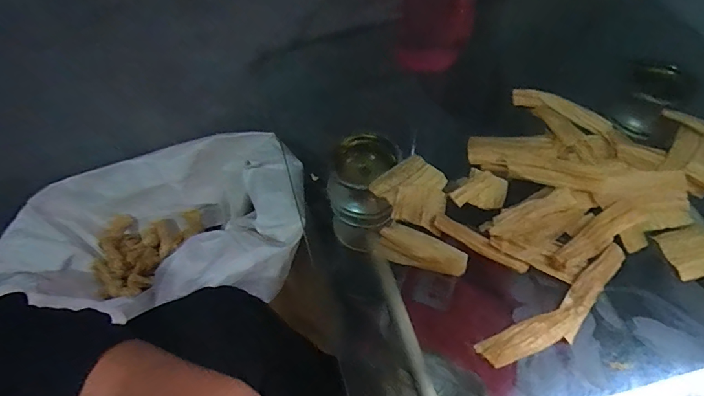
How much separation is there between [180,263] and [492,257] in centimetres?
30.4

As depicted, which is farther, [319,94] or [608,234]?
[319,94]

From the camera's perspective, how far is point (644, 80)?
478mm

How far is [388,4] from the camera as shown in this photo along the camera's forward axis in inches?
20.27

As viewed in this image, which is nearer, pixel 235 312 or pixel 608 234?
pixel 608 234

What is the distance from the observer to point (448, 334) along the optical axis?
1.892ft

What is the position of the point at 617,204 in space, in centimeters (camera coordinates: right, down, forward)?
(22.3, 0.6, 36.4)

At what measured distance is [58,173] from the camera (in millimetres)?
598

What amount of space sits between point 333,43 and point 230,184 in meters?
0.238

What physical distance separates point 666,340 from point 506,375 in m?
0.264

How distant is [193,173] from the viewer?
579 mm

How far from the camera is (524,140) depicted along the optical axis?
41.6cm

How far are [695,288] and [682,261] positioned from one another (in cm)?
2.2

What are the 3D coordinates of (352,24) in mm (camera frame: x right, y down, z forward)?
(0, -218, 546)

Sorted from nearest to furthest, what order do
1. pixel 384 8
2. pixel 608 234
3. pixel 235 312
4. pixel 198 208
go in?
pixel 608 234 < pixel 235 312 < pixel 384 8 < pixel 198 208

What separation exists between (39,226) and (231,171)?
0.239m

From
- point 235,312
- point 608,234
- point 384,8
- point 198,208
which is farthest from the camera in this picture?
point 198,208

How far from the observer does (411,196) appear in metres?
0.387

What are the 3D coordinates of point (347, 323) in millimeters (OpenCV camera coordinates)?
(-7, 179, 619)

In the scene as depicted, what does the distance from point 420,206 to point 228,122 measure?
0.331 metres

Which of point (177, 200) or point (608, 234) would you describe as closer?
point (608, 234)

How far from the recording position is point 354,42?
0.565 meters

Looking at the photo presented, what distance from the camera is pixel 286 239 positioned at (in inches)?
19.68
